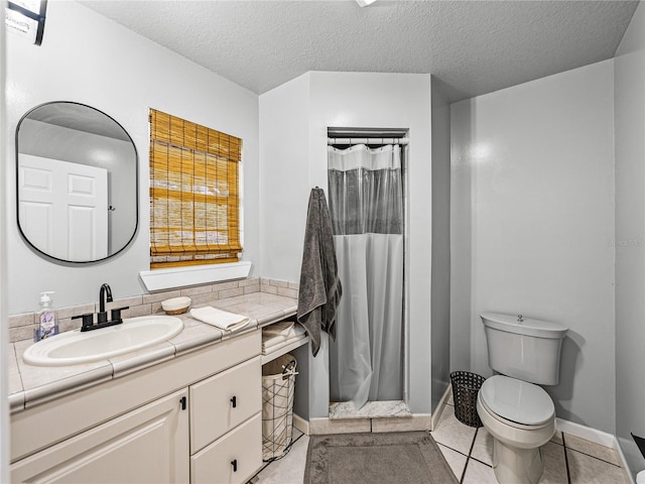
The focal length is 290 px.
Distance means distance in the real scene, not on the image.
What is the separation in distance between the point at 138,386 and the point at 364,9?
1.95 m

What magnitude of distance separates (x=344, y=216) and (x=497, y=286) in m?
1.33

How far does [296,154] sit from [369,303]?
117 cm

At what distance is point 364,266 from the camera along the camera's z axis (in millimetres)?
2008

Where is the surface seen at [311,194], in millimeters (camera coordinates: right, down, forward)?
(-69, -314, 1873)

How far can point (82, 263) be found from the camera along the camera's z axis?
4.60 ft

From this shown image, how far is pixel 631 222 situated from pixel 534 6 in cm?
123

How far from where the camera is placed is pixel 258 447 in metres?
1.56

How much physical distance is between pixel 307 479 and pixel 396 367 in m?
0.88

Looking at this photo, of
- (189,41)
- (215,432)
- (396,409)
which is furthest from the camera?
(396,409)

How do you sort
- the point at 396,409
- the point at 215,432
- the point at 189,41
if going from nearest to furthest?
the point at 215,432, the point at 189,41, the point at 396,409

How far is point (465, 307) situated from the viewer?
7.68 ft

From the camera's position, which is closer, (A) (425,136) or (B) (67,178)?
(B) (67,178)

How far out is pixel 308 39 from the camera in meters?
1.63

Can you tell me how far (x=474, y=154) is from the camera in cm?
230

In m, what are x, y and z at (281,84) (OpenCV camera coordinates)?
(-0.30, -1.17, 2.11)

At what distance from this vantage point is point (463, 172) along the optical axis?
7.68 feet

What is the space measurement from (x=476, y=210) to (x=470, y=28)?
1.26 m

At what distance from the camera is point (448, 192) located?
2.34m

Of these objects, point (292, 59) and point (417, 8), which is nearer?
point (417, 8)

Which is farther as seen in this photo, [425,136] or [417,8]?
[425,136]

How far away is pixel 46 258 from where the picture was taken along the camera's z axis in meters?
1.29

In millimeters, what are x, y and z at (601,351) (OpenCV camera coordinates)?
(1822, 715, 1868)
